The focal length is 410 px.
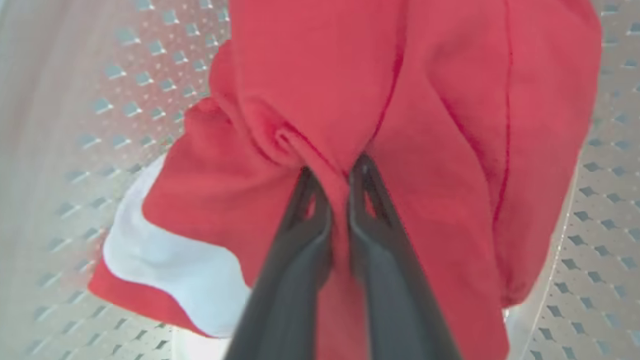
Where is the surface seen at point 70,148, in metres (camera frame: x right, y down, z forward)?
(-0.094, -0.012, 0.157)

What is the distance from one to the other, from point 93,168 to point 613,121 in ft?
0.683

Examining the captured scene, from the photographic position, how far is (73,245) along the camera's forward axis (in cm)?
17.6

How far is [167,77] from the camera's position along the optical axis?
18.2cm

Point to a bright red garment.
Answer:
(400, 19)

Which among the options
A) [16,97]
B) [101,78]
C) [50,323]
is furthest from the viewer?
[50,323]

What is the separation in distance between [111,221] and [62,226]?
0.076 ft

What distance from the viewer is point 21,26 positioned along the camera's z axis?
0.119m

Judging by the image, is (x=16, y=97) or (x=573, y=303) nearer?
(x=16, y=97)

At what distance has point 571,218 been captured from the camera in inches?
6.65

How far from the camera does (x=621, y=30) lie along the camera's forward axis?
0.126 m

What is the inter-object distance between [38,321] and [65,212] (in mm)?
44

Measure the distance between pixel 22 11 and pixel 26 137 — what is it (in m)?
0.043

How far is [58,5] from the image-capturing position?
0.410 ft

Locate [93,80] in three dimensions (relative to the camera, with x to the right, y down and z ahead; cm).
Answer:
(-8.4, -3.7, 15.2)

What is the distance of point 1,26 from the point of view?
11.4 centimetres

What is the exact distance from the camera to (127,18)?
0.148 m

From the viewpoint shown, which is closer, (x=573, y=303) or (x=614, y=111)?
(x=614, y=111)
